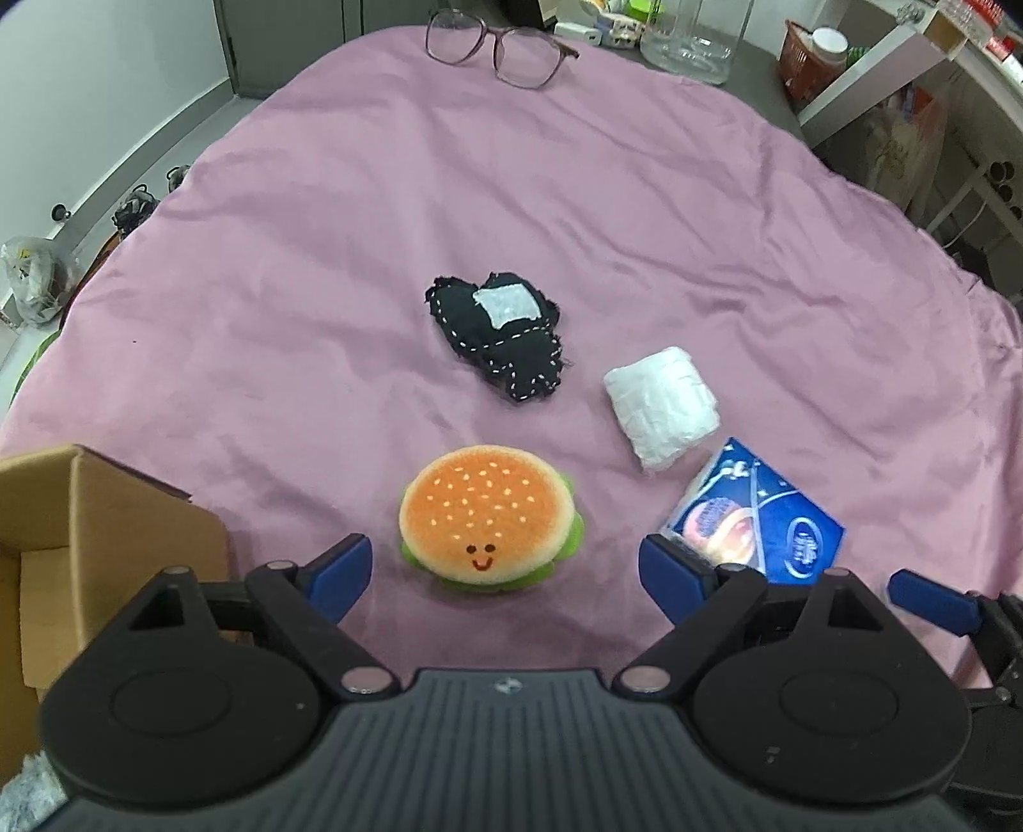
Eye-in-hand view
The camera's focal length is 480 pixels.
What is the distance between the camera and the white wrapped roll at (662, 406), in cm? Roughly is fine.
18 cm

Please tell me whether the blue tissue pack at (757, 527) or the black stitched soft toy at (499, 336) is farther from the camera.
The black stitched soft toy

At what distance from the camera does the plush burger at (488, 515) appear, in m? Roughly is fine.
0.16 m

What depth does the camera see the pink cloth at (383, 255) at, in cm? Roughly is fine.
23 cm

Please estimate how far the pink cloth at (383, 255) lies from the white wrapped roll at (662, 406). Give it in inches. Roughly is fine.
6 in

